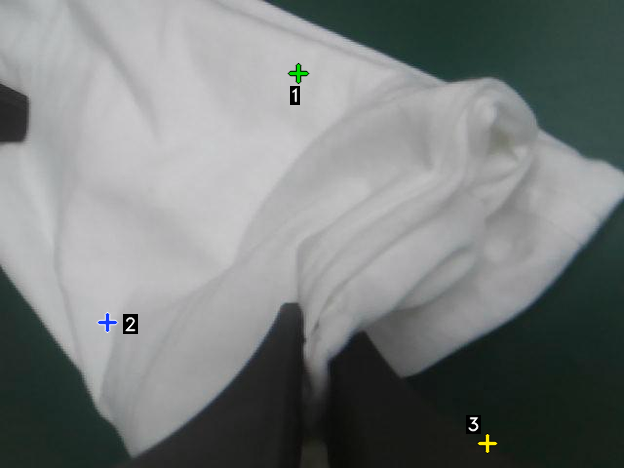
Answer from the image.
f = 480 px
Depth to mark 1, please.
16.4 cm
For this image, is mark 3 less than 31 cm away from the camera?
yep
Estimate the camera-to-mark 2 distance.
18.5 cm
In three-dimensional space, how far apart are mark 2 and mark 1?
11.7 cm
